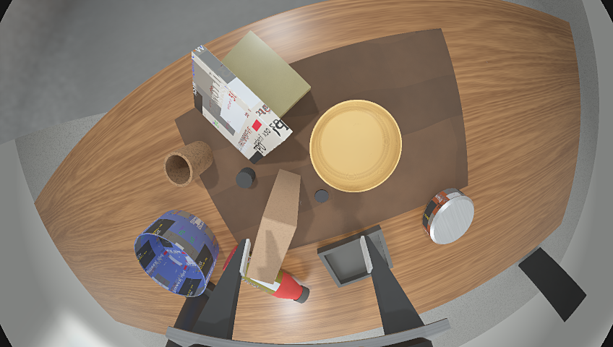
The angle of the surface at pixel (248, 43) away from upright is 90 deg.
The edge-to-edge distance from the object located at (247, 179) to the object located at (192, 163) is 1.6 inches.
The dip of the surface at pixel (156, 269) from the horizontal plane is 89 deg.
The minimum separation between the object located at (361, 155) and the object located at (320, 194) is 1.0 inches.
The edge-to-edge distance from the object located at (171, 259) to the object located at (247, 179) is 3.9 inches.
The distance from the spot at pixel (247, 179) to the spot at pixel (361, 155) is 5.5 inches.
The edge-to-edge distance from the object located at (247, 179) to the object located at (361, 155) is 3.0 inches.
